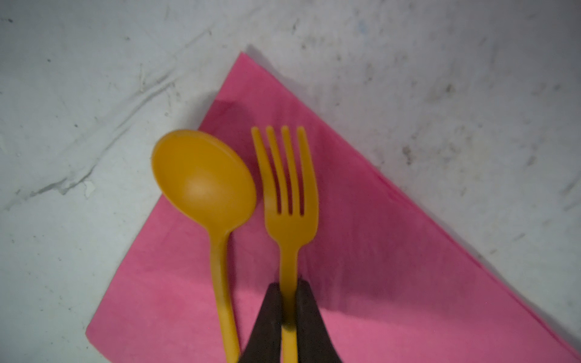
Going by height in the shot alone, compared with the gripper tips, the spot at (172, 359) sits lower.
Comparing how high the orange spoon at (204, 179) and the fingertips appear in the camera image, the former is higher.
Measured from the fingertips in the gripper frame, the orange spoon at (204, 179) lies 3.0 centimeters left, 5.1 centimeters up and 0.7 centimeters forward.
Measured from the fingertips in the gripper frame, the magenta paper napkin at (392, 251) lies 4.4 centimeters right, 2.5 centimeters up and 0.1 centimeters back.
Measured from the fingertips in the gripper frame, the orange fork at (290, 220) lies 0.3 centimeters right, 3.6 centimeters up and 0.3 centimeters forward.
